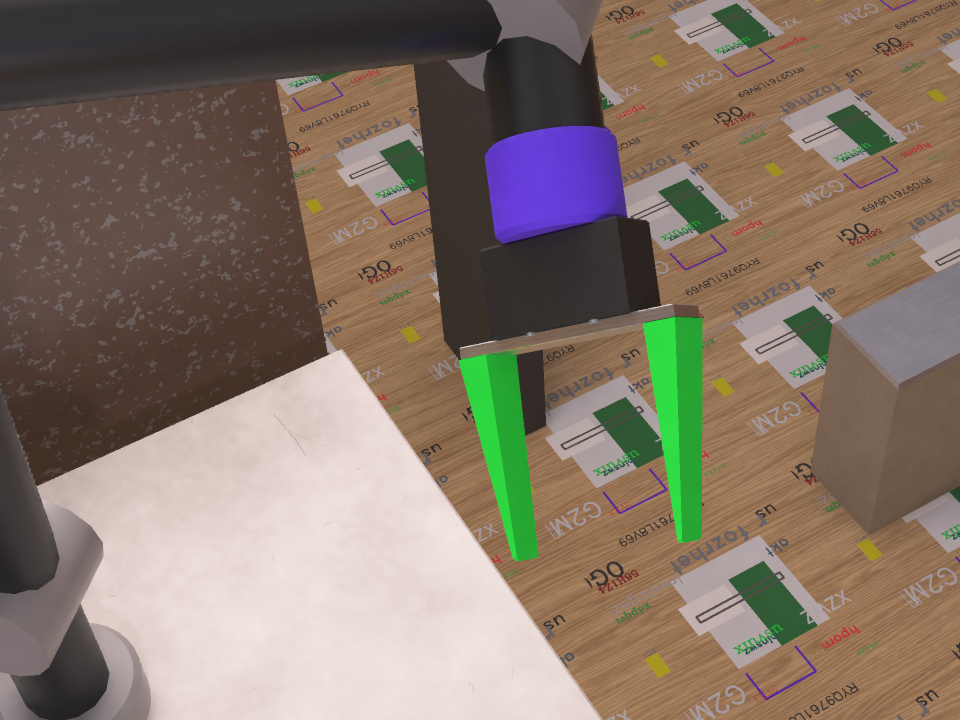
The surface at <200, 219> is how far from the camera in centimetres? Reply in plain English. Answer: About 114.0 centimetres from the camera.
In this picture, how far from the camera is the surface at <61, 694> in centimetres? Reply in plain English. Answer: 95.0 centimetres from the camera.
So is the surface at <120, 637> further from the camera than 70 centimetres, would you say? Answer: yes
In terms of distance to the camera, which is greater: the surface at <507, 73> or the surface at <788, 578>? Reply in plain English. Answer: Probably the surface at <788, 578>.
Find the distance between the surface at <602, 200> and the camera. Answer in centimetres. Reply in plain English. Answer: 72.9 centimetres or so.
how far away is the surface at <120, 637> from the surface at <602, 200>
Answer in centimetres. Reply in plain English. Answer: Roughly 45.6 centimetres in a straight line.
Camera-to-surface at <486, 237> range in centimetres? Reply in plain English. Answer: 203.8 centimetres.
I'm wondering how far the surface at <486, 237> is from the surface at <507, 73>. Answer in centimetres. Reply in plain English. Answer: 130.0 centimetres
